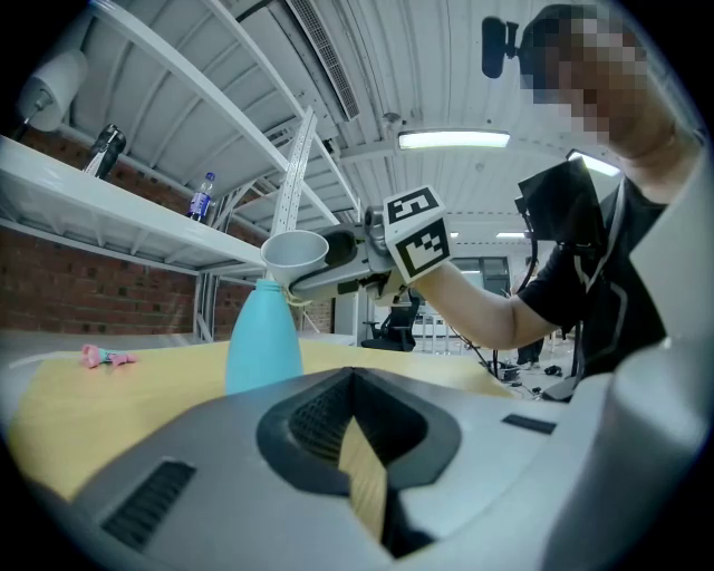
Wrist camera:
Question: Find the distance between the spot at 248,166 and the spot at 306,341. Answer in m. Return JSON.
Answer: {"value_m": 0.782}

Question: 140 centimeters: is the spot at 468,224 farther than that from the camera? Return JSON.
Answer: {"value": true}

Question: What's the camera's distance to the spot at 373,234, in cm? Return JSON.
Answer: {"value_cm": 19.1}

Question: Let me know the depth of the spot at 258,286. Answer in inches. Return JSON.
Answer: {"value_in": 5.9}

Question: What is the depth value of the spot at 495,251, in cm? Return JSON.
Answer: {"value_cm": 423.8}

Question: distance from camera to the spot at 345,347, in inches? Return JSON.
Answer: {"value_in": 18.8}

